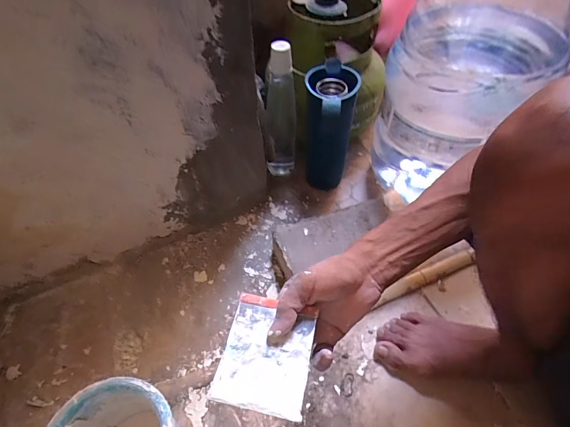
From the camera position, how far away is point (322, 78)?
60.2 cm

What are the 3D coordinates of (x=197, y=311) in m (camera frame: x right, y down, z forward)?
(-0.147, 0.163, 0.579)

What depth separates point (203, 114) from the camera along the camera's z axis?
0.496 metres

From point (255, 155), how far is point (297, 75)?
0.596 ft

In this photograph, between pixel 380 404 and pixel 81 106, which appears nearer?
pixel 81 106

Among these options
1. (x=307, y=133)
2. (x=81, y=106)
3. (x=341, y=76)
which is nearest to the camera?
(x=81, y=106)

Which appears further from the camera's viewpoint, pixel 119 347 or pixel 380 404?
pixel 119 347

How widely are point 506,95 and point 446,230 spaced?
14.57 inches

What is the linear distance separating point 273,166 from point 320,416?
483 mm

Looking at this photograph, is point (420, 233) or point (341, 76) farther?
point (341, 76)

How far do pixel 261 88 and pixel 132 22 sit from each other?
0.441 meters

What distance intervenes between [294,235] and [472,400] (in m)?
0.346

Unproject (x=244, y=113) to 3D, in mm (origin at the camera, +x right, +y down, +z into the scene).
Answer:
(-63, -154, 534)

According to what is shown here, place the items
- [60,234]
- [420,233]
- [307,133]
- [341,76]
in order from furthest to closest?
1. [307,133]
2. [341,76]
3. [60,234]
4. [420,233]

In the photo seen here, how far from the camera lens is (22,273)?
22.20 inches

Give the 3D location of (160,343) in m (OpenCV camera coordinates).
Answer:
(-0.197, 0.206, 0.547)

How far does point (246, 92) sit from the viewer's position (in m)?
0.514

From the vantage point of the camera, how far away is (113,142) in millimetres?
468

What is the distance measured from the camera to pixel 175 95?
456 mm

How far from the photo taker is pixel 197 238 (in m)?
0.665

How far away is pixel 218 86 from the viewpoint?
1.566 ft

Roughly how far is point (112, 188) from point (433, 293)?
545mm

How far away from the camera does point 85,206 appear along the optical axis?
52.4 cm
